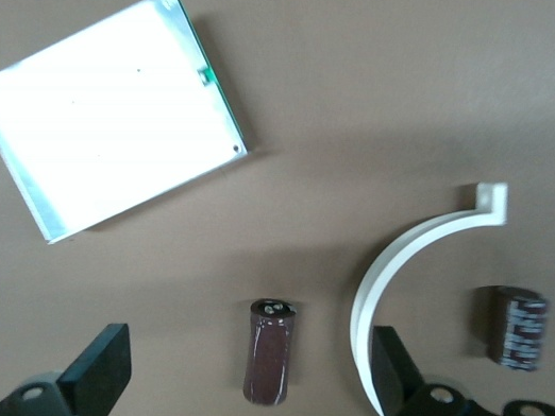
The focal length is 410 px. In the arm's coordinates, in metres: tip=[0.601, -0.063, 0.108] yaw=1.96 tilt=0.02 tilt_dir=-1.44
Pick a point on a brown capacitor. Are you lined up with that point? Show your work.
Brown capacitor: at (271, 350)
Going straight down, the gripper lands at: (264, 269)
Gap right in the picture ≈ 0.004 m
Gap up in the picture ≈ -0.047 m
Picture right, in the arm's axes = (cos(yaw), sin(yaw)) = (cos(1.96), sin(1.96)) = (-0.379, 0.925)
Picture up, in the arm's axes = (-sin(yaw), cos(yaw)) = (-0.925, -0.379)
Move = gap right × picture right + gap up × picture up = 0.004 × (-0.379, 0.925) + (-0.047) × (-0.925, -0.379) = (0.042, 0.022) m
New position = tip + move = (0.601, -0.063) + (0.042, 0.022) = (0.643, -0.041) m
Distance to move = √(0.042² + 0.022²) = 0.047 m
Lined up (within 0.02 m)? 0.047 ≥ 0.02, so no
